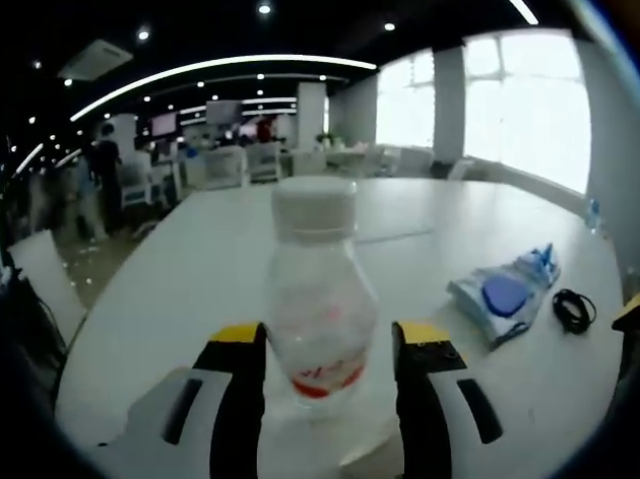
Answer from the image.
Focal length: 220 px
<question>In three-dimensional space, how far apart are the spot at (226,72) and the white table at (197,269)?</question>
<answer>5209 millimeters</answer>
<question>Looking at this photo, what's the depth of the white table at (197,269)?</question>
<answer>327 millimeters</answer>
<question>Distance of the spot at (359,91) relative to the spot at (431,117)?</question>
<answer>2469 millimeters</answer>
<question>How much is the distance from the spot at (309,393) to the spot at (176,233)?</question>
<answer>517 millimeters</answer>
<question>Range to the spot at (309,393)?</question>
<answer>96 millimeters</answer>
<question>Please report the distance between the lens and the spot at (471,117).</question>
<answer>1906 millimeters</answer>
